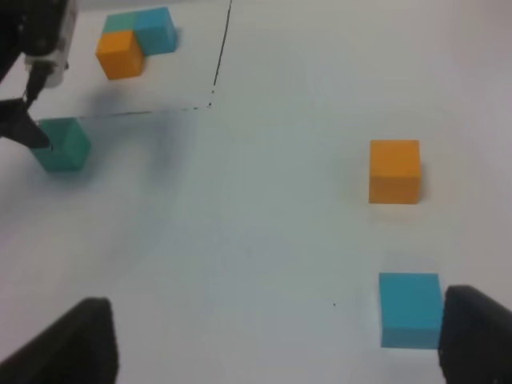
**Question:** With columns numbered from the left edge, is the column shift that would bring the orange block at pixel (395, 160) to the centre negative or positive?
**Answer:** negative

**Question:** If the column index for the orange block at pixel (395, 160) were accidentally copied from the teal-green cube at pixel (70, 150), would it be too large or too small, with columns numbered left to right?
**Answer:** too small

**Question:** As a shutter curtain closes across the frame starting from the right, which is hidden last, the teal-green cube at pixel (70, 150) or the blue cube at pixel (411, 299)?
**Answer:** the teal-green cube

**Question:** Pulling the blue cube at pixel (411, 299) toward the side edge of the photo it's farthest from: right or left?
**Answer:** left

